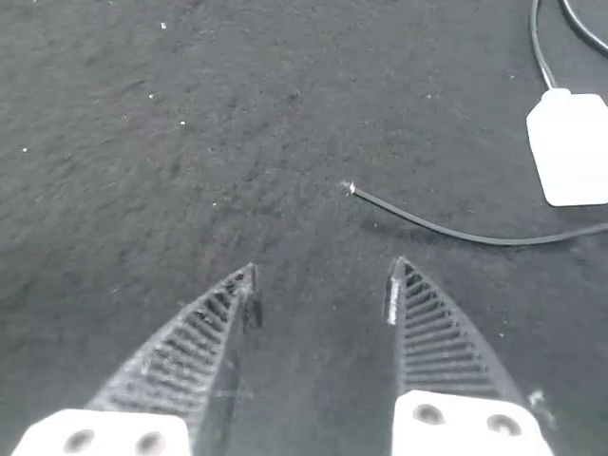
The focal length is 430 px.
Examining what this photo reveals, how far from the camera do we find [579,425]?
6.38 inches

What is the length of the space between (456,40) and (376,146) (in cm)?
8.0

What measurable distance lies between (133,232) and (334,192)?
0.294ft

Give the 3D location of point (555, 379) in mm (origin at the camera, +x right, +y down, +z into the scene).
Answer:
(100, 61, 168)

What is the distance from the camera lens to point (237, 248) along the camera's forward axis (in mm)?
184

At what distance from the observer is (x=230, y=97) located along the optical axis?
21.2 centimetres

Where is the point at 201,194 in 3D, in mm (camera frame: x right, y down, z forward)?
(-43, -12, 193)

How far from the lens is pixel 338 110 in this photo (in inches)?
8.30

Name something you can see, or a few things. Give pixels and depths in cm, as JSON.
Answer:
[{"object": "white socket block", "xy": [570, 146], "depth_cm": 19.4}]

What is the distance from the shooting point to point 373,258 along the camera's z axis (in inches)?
7.24

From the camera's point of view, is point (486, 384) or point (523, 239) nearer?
point (486, 384)

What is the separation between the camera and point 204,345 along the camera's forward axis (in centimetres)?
9.9

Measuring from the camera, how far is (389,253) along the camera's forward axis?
0.607ft

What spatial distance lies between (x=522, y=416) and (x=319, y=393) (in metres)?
0.096

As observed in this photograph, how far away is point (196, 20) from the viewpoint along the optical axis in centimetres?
23.0

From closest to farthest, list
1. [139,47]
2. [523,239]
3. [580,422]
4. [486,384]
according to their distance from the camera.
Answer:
[486,384] → [580,422] → [523,239] → [139,47]

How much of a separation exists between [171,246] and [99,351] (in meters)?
0.048

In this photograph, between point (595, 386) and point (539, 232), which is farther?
point (539, 232)
